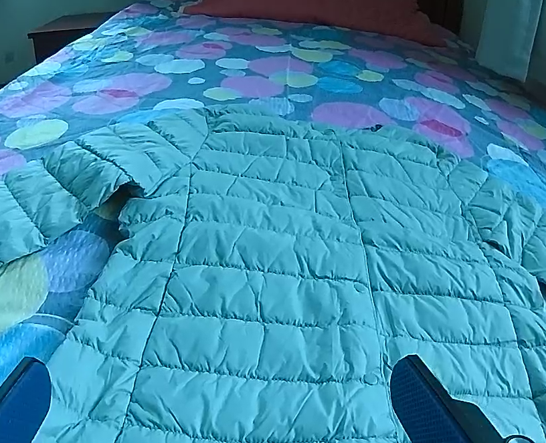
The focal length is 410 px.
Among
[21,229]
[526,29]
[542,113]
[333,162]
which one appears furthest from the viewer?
[542,113]

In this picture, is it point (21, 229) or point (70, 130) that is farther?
point (70, 130)

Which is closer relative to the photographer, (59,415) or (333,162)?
(59,415)

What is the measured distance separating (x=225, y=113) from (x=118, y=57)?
0.479m

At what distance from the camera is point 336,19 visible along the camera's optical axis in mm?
1369

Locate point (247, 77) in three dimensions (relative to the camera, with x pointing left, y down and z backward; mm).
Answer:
(47, -292, -805)

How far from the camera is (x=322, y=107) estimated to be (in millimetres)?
712

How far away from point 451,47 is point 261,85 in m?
1.062

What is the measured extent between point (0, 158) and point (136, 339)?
37.7 cm

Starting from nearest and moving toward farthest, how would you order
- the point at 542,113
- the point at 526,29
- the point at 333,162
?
the point at 333,162 → the point at 526,29 → the point at 542,113

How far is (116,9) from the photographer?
1818 mm

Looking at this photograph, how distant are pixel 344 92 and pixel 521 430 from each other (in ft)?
2.223

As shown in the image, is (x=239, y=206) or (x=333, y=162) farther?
(x=333, y=162)

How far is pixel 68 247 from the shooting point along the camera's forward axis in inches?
14.50

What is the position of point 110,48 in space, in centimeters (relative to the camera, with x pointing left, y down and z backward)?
(40.1, -45.2, -93.6)

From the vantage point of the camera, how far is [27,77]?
2.503 ft

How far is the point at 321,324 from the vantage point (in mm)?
318

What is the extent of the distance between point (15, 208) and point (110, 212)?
108 mm

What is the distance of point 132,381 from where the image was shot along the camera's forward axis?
25.7 cm

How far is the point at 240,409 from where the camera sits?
248mm

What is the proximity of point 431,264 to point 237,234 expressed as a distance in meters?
0.193

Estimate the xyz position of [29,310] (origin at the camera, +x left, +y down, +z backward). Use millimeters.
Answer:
(209, 76, -308)

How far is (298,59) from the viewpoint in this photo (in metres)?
0.945
